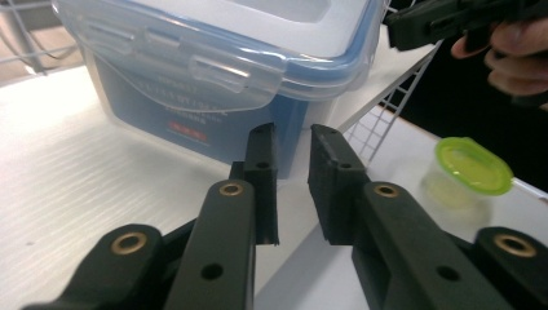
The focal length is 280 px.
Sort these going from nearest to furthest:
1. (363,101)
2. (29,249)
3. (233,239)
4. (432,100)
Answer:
(233,239) < (363,101) < (29,249) < (432,100)

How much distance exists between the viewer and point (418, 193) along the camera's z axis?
42.1 cm

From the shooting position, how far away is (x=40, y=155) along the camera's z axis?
14.19 inches

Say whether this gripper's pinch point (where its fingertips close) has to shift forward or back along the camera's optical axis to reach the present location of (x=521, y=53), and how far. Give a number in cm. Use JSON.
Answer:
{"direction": "forward", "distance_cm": 6.2}

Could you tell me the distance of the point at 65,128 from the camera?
401 millimetres

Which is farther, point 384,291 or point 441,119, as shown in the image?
point 441,119

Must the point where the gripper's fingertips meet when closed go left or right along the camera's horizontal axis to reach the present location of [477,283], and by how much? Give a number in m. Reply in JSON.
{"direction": "right", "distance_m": 0.025}

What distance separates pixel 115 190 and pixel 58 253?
8.7 centimetres

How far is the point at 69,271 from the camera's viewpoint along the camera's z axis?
26.5cm

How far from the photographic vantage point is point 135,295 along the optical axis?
0.05 m

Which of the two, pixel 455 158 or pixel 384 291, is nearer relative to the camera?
pixel 384 291

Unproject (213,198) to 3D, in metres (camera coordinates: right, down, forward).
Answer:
(-0.015, 0.011, 0.073)

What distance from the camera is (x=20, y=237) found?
0.941ft

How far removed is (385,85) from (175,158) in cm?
28.9

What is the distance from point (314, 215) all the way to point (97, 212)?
0.833 feet

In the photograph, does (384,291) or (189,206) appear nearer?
(384,291)

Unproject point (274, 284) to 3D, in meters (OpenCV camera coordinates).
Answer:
(0.002, 0.139, 0.297)

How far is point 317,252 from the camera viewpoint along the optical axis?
33.0 cm

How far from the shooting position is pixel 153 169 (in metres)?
0.37

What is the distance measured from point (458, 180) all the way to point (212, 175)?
0.33 meters

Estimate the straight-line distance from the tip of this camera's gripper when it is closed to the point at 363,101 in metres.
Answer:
0.12

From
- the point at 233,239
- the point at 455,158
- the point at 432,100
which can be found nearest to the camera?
the point at 233,239

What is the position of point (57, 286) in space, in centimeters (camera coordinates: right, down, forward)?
(-19.8, 12.1, 25.5)

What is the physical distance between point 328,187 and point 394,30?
0.14m

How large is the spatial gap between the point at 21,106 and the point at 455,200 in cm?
65.9

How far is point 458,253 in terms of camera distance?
0.06m

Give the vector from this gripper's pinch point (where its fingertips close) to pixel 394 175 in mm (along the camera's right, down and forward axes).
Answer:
(182, 26, 329)
